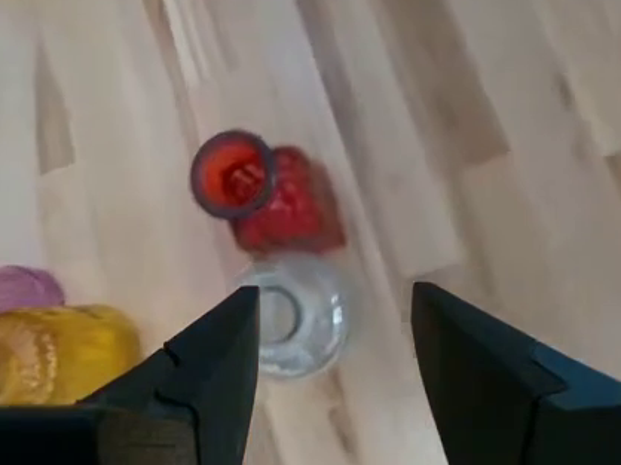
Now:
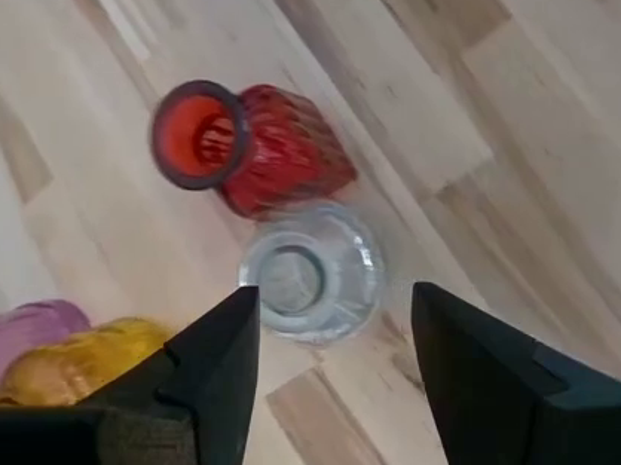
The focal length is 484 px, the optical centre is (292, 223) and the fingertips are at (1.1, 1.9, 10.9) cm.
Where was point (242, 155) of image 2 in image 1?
[264, 202]
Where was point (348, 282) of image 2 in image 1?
[317, 331]
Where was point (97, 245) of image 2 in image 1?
[95, 233]
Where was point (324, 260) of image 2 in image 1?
[304, 307]
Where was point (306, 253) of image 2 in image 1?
[290, 297]
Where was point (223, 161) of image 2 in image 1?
[242, 200]
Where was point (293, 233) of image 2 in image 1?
[284, 277]
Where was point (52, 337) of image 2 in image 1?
[31, 303]
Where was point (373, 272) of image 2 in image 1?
[340, 329]
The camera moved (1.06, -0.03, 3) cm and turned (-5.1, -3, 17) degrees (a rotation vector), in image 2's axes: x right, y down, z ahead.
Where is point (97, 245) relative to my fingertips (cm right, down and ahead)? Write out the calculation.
Match in image 1: (95, 233)
Lens distortion: small
Corrected for the turn = (95, 233) rotated by (5.1, 3, -17) degrees = (129, 243)
Shift in x = 129 - 97 = 32 px
Pixels from centre = 129 - 292 = -163 px
Depth = (focal length * move right - pixels from centre * move ahead) / shift = (484 * 1.06 - (-163) * 3) / 32 = (513.04 - (-489)) / 32 = 1002.04 / 32 = 31.3 cm
Right of the camera: about -12.7 cm
Down from the camera: about 1.5 cm
From the fingertips = (right, down, depth) - fingertips = (-12.7, 1.5, 31.3) - (1.1, 1.9, 10.9) = (-13.8, -0.4, 20.4) cm
If I closed now, would that point be between the fingertips? no
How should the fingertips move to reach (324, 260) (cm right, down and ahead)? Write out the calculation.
Match in image 1: (304, 307)
Lens distortion: small
Corrected for the turn = (304, 307) rotated by (5.1, 3, -17) degrees = (346, 253)
Shift in x = 346 - 324 = 22 px
Pixels from centre = 346 - 292 = 54 px
Depth = (focal length * move right - pixels from centre * move ahead) / shift = (484 * 1.06 - 54 * 3) / 22 = (513.04 - 162) / 22 = 351.04 / 22 = 16.0 cm
Right of the camera = (x - centre x) * depth / focal length = (324 - 292) * 16.0 / 484 = 1.1 cm
Down from the camera = (y - centre y) * depth / focal length = (260 - 223) * 16.0 / 484 = 1.2 cm
From the fingertips = (right, down, depth) - fingertips = (1.1, 1.2, 16.0) - (1.1, 1.9, 10.9) = (0.0, -0.7, 5.1) cm
If I closed now, would that point be between the fingertips? no
